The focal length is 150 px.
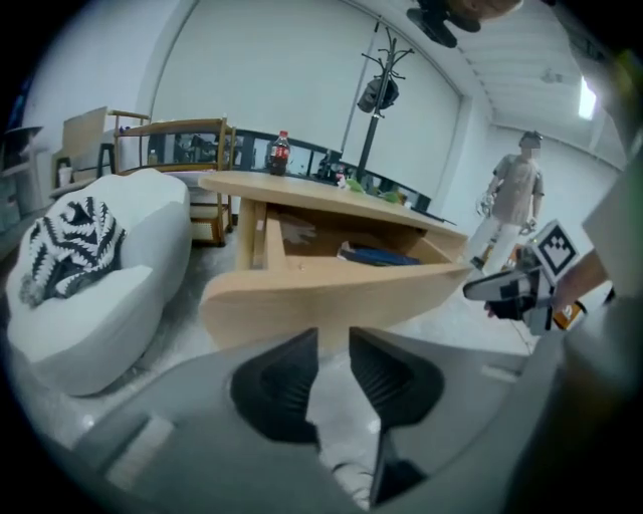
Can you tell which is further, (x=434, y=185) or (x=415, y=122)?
(x=434, y=185)

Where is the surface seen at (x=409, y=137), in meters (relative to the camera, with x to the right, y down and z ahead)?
(0.931, -1.342, 1.401)

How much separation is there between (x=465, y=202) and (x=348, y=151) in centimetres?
236.9

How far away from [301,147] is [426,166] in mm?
1653

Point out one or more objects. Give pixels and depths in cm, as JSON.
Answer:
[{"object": "cola bottle", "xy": [280, 155], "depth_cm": 44.2}]

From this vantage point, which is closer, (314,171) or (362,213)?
(362,213)

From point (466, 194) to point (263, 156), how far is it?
3.08 metres

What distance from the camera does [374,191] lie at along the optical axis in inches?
70.47

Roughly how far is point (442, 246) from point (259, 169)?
4.777 feet

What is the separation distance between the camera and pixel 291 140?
108.7 cm

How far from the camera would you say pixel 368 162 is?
141.7 centimetres

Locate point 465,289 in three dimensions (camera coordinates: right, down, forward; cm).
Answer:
(23.6, 6.7, 20.6)

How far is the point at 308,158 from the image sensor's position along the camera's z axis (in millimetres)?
1346

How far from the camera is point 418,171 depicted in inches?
66.55

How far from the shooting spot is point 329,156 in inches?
52.93

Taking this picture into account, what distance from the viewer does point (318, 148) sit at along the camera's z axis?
1.25 metres

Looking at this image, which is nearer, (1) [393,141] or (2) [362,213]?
(2) [362,213]

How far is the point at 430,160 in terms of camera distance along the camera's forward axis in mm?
1661
